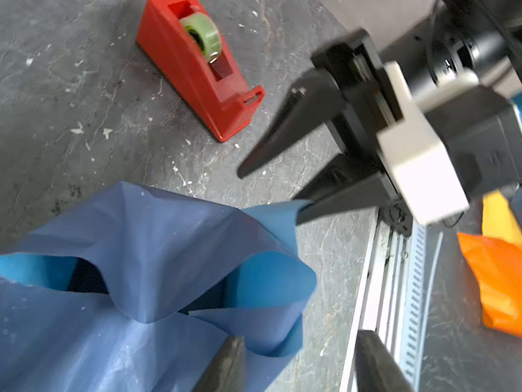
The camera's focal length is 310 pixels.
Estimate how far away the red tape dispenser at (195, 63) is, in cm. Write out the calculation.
Physical span: about 8.0 cm
Opposite edges: (170, 82), (225, 41)
Span in pixels = sqrt((225 - 170)^2 + (82 - 41)^2) = 69 px
Distance = focal length * physical span / span in pixels = 310 * 8.0 / 69 = 35.9 cm
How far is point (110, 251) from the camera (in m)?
0.156
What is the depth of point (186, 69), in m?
0.347
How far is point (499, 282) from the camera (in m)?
0.590
